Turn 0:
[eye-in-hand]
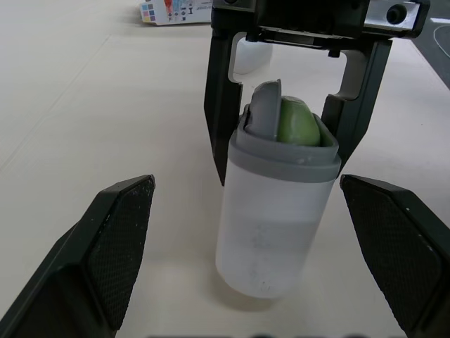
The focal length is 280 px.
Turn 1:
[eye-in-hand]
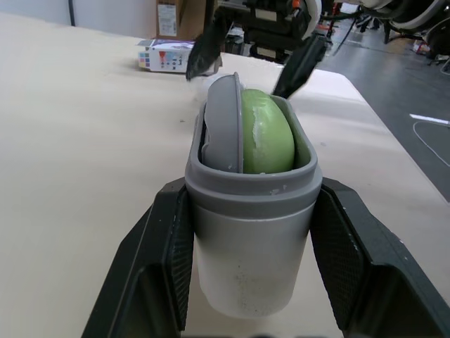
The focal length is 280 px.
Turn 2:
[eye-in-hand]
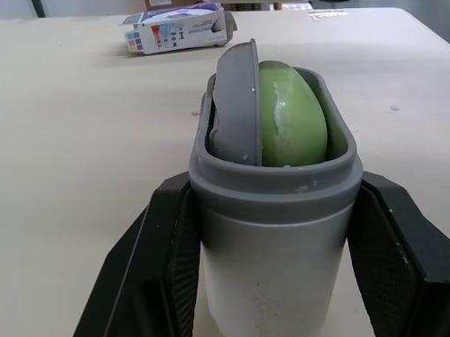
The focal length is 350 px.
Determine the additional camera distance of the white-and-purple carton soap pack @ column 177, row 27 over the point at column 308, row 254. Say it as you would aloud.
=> Three hundred three millimetres
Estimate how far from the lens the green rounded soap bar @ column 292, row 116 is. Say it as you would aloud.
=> Eighty-two millimetres
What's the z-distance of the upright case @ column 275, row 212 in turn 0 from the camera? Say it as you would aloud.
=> One hundred two millimetres
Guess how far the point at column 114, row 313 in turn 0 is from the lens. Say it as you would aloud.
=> Sixty-six millimetres
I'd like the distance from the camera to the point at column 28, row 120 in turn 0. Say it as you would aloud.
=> Two hundred thirty-eight millimetres
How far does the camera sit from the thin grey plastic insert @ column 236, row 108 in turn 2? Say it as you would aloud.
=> Eighty-one millimetres
